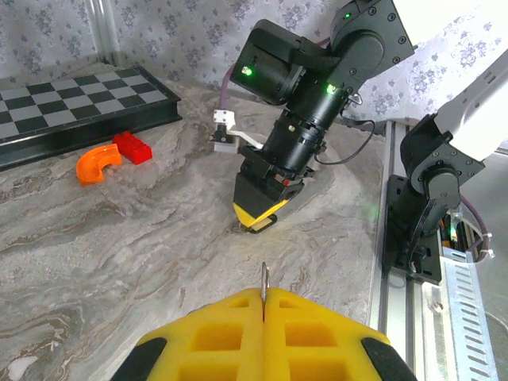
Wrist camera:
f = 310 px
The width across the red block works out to 3.5 cm.
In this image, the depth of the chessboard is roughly 49.5 cm.
